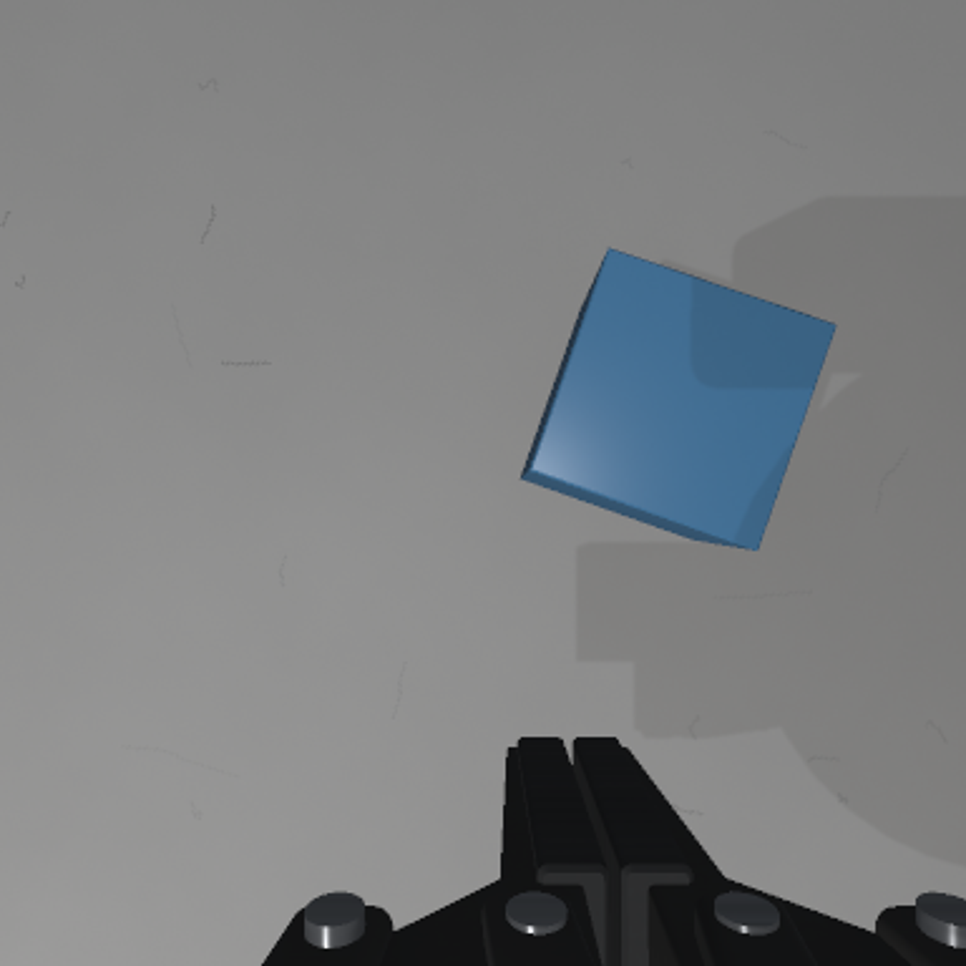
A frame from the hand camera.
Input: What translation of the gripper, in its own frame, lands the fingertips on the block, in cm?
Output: It's 2.1 cm to the right, 6.0 cm up and 2.4 cm forward.
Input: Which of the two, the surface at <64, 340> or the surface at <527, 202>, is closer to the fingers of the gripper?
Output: The surface at <527, 202> is closer.
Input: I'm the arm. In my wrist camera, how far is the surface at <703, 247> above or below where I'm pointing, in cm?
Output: A correction of 9.9 cm up.
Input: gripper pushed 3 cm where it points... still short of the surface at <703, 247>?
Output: yes
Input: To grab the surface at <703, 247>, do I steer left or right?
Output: I'd say right.
